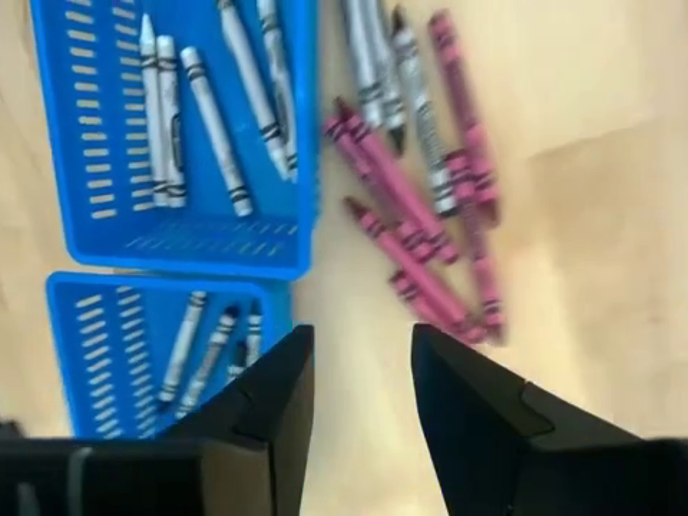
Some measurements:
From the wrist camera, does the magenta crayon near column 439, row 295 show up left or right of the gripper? Right.
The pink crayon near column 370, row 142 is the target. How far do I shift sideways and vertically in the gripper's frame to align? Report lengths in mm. The alignment correction needed for the pink crayon near column 370, row 142 in the gripper's own frame is 11 millimeters to the right and 32 millimeters up.
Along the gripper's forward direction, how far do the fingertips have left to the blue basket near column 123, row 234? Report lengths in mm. 117 millimeters.
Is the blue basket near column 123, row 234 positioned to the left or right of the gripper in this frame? Left.
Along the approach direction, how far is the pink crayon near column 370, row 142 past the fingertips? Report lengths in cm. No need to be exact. 12 centimeters.
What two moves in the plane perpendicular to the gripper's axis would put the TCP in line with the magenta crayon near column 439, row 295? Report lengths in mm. It's 43 millimeters to the right and 35 millimeters down.
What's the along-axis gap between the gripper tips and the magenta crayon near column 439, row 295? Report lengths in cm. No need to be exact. 10 centimeters.
